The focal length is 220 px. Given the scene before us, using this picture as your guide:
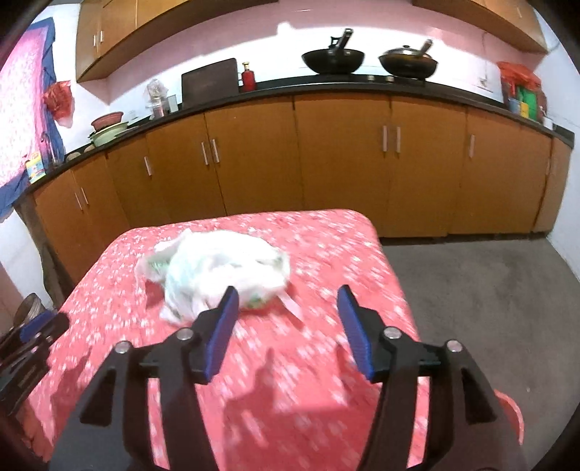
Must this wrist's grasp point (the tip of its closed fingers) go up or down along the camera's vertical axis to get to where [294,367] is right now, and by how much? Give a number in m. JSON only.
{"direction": "down", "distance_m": 0.079}

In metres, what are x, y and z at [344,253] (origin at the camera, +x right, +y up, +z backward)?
(0.075, -0.023, -0.293)

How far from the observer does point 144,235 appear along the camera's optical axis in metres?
0.396

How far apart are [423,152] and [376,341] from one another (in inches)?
37.59

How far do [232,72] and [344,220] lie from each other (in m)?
1.337

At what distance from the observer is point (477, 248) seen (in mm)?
917

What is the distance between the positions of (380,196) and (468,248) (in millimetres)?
635

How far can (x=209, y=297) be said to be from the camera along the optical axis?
0.627ft

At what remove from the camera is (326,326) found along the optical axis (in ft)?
0.670

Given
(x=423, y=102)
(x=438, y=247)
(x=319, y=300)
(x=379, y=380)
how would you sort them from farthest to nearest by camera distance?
(x=438, y=247) → (x=423, y=102) → (x=319, y=300) → (x=379, y=380)

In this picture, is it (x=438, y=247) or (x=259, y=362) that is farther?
(x=438, y=247)

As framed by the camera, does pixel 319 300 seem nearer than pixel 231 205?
Yes

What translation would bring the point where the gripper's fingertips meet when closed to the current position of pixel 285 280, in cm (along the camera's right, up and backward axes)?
(-0.5, -0.4, -7.1)

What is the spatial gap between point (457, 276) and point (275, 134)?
1027 millimetres

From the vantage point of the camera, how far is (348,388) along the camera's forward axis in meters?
0.147

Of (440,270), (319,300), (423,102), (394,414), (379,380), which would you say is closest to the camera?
(394,414)

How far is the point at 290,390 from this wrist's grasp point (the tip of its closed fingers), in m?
0.094

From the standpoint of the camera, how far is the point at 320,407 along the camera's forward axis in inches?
5.38

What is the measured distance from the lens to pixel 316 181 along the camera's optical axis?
3.013ft

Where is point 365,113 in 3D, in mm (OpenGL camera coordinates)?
(293, 471, -728)

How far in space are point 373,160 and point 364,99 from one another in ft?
0.835

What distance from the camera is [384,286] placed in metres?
0.236

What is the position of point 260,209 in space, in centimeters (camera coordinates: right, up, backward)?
(-13.3, 12.7, -103.0)

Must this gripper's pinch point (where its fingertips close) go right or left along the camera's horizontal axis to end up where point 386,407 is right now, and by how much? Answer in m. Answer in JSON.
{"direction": "right", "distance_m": 0.026}

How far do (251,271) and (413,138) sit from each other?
34.50 inches

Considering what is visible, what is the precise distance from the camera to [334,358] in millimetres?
174

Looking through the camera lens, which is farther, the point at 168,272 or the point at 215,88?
the point at 215,88
